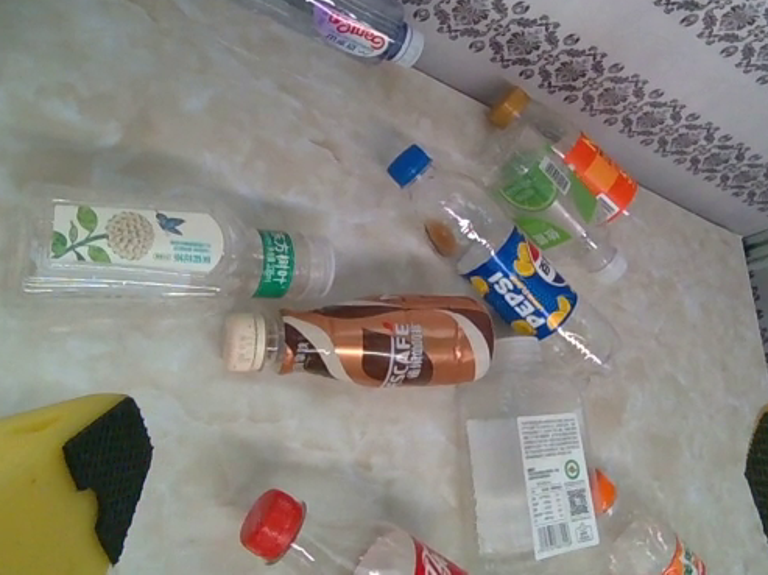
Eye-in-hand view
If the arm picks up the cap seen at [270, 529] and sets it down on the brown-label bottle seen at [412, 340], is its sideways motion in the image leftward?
no

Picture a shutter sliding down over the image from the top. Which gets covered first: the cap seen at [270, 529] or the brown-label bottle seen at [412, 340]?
the brown-label bottle

